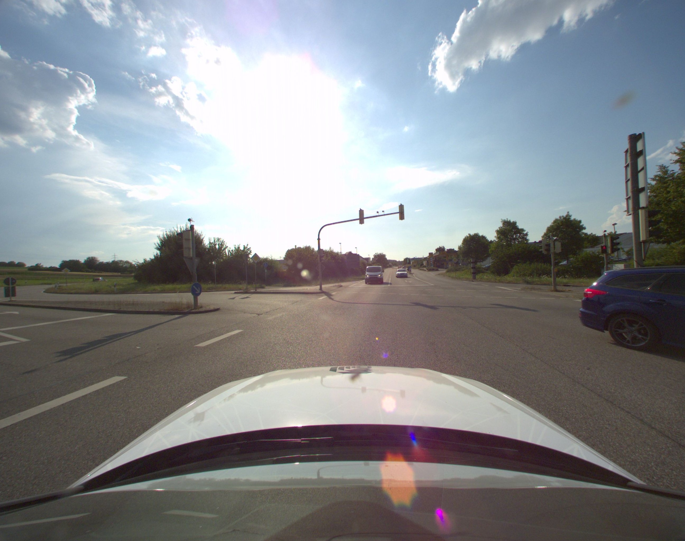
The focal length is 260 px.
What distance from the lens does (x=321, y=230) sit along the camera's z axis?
2130 cm

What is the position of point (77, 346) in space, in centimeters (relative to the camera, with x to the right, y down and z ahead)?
(-608, 173, 578)

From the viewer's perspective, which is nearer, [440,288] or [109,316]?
[109,316]

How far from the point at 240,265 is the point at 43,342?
3049 cm

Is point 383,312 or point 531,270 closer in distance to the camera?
point 383,312

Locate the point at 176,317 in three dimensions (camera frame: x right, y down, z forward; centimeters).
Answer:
(-637, 177, 957)

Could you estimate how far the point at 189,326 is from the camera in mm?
7598

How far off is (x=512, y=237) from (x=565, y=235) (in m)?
9.27

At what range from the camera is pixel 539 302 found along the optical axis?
34.6ft

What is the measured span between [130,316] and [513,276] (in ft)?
100

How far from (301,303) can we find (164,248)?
4416 cm

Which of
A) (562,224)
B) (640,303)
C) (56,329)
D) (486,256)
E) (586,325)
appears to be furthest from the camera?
(486,256)

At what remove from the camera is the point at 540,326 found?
6.47 m

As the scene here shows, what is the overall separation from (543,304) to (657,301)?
246 inches

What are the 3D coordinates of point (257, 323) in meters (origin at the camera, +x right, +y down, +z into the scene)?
(-2.71, 1.62, 7.69)

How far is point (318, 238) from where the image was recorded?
70.2 ft

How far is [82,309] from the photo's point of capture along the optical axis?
12473mm

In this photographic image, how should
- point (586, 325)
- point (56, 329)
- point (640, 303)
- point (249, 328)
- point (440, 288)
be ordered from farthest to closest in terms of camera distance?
point (440, 288) > point (56, 329) > point (249, 328) > point (586, 325) > point (640, 303)

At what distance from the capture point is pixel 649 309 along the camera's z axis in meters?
4.39

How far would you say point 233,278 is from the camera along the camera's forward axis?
35287mm

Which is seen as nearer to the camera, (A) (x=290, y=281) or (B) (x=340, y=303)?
(B) (x=340, y=303)

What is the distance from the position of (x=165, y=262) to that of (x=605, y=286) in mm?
46126

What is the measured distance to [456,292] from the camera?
51.3 feet
